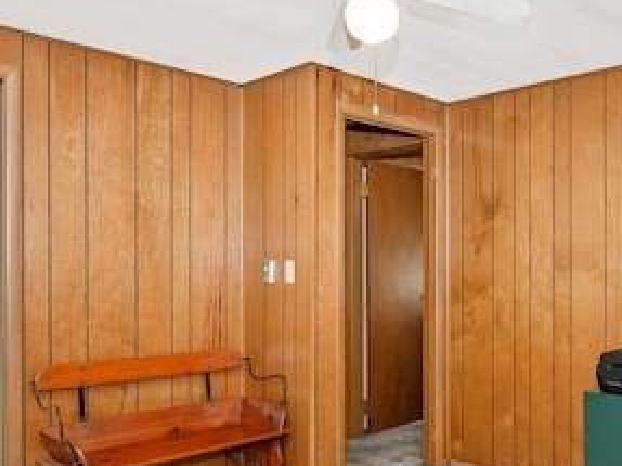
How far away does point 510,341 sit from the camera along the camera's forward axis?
13.2 feet

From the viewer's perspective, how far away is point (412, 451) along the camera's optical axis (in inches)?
186

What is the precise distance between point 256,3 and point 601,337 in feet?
8.03

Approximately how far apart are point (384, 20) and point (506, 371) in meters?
2.73

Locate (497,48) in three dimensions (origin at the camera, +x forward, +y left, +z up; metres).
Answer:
(3.34, -0.95, 0.92)

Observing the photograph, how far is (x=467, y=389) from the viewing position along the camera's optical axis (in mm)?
4288

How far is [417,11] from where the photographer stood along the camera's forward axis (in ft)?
9.54

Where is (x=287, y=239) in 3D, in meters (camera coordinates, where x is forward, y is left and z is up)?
(3.88, 0.10, -0.05)

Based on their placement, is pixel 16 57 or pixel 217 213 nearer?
pixel 16 57

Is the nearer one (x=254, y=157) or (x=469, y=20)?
(x=469, y=20)

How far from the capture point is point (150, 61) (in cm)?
392

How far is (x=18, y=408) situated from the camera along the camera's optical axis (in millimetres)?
3445

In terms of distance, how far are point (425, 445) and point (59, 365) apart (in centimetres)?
226

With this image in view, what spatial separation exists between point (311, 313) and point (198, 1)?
1.60m

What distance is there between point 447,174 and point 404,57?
1.13m

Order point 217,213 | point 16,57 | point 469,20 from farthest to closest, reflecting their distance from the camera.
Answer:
point 217,213 > point 16,57 > point 469,20

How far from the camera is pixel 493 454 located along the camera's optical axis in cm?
409

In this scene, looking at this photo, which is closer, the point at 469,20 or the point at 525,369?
the point at 469,20

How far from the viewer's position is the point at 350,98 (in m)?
3.93

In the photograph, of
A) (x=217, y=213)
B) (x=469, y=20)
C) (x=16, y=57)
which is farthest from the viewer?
(x=217, y=213)

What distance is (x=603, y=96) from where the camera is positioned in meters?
3.58

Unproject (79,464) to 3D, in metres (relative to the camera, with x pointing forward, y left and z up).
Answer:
(3.15, 0.98, -1.03)

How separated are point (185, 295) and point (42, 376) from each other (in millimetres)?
847
